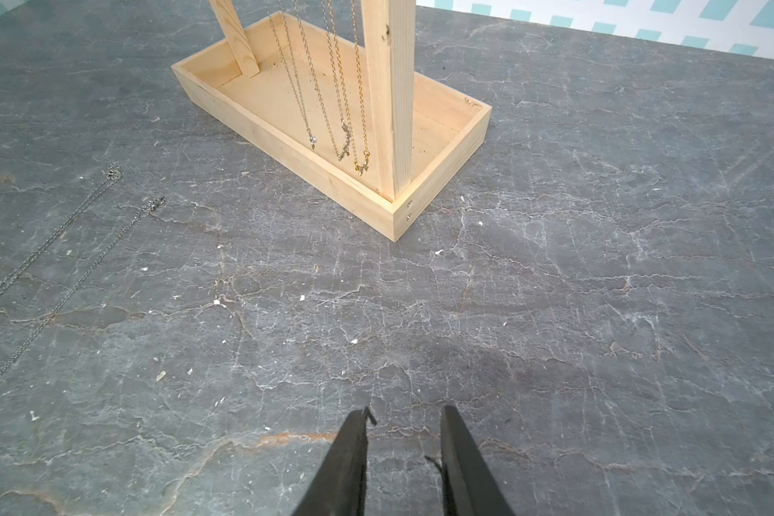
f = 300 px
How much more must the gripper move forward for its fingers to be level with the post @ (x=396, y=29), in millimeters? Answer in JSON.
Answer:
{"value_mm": 121}
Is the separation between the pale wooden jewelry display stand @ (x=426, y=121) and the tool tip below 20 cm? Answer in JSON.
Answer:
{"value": false}
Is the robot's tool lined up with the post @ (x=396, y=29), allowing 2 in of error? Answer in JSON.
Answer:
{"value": false}
